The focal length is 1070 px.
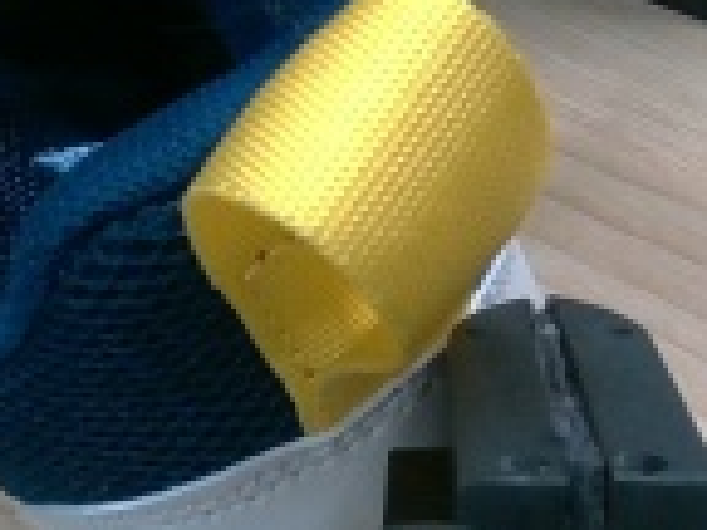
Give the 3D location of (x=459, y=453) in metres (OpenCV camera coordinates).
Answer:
(0.008, 0.015, 0.081)

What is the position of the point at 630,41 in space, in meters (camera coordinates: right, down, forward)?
(0.063, -0.050, 0.239)

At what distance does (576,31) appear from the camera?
0.803ft

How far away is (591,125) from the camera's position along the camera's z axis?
22.4cm

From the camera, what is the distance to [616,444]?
0.079 metres

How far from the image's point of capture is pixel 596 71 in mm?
235

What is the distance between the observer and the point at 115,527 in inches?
3.95

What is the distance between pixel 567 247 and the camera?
0.667ft

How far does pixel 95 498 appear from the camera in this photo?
11.1 cm

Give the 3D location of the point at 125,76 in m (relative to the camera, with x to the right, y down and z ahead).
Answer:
(-0.030, -0.025, 0.146)

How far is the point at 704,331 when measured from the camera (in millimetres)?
183

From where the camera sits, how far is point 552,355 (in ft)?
0.322
